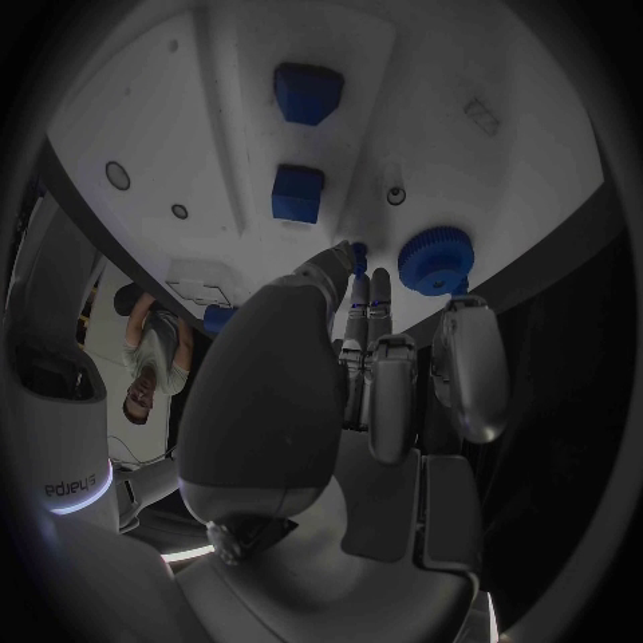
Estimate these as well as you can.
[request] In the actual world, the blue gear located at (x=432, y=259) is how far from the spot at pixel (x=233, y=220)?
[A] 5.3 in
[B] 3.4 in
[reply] [A]
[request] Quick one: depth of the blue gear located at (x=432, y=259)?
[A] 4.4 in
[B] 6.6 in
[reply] [A]
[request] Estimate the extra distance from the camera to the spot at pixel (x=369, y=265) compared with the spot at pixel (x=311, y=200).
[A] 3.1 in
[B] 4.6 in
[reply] [A]
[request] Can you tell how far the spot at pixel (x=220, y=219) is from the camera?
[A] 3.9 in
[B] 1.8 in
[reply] [A]
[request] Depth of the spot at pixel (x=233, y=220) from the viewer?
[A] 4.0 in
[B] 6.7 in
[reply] [A]
